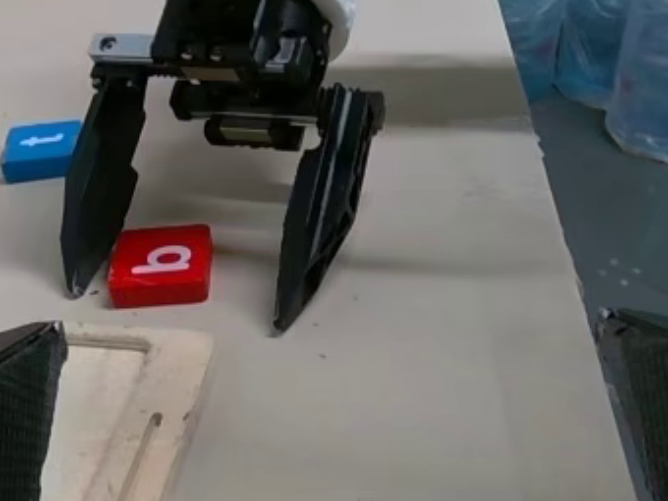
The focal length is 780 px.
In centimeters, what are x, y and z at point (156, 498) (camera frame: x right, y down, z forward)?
(-4.3, 6.0, 18.0)

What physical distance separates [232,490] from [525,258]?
0.127 meters

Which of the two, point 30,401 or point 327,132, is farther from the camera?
point 327,132

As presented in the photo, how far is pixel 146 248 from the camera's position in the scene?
0.254m

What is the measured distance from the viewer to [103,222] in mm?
257

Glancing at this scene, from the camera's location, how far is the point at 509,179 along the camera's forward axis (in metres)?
0.296

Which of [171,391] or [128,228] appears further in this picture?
[128,228]

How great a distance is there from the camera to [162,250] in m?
0.252

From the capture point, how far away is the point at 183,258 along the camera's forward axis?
0.812 ft

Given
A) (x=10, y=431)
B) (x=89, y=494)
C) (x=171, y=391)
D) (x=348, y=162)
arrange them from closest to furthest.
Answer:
(x=10, y=431) < (x=89, y=494) < (x=171, y=391) < (x=348, y=162)

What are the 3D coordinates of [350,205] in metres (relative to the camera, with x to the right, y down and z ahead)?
(0.005, -0.014, 0.249)

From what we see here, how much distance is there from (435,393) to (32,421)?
0.139 metres

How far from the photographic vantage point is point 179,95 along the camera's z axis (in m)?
0.263

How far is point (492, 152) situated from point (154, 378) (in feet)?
0.551

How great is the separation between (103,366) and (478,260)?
0.124 meters

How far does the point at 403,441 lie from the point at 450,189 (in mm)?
121

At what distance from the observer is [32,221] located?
0.933ft

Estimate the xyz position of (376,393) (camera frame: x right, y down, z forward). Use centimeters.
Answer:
(1.2, 3.9, 21.0)

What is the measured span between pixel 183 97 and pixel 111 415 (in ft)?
0.375

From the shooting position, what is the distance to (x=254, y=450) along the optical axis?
0.194 m

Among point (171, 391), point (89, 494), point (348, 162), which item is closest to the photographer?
point (89, 494)

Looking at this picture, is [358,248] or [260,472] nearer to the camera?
[260,472]

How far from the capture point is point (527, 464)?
19.0 centimetres
